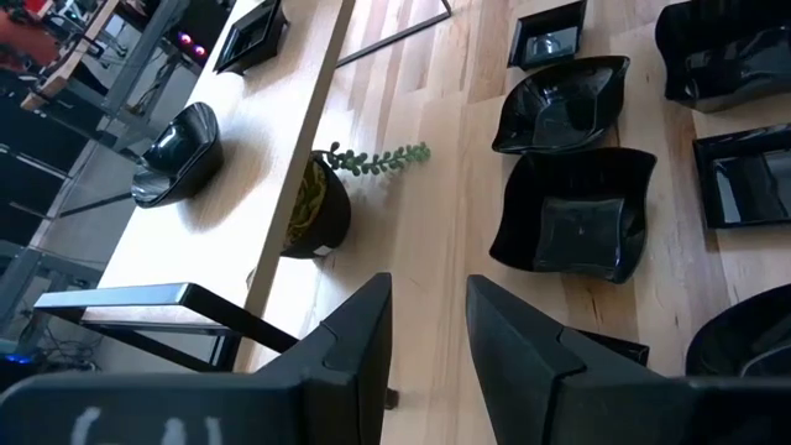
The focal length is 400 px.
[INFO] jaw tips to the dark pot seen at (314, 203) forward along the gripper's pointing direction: 24.6 cm
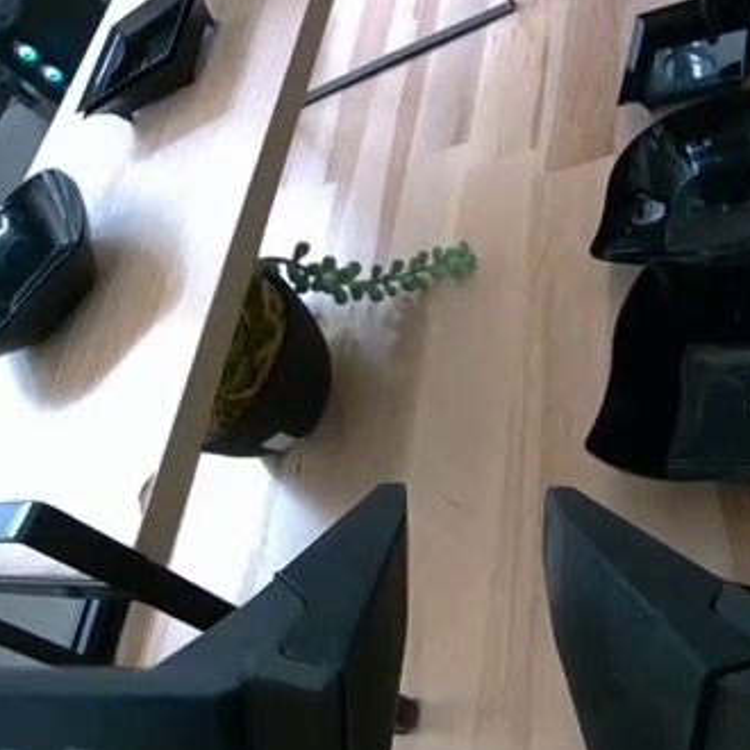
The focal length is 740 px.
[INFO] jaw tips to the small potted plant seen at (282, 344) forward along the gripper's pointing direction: 25.7 cm
